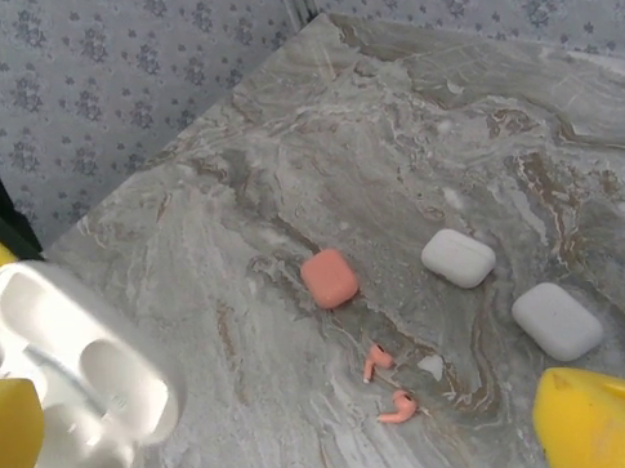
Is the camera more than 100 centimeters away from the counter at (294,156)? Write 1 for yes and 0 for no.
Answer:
0
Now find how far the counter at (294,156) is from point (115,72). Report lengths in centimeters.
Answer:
31.8 centimeters.
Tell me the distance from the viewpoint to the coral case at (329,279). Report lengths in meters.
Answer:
0.479 meters.
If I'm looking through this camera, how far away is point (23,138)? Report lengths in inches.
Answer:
26.5 inches.
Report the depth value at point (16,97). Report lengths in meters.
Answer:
0.645 meters.
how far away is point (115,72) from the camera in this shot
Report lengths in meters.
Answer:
0.724 meters.
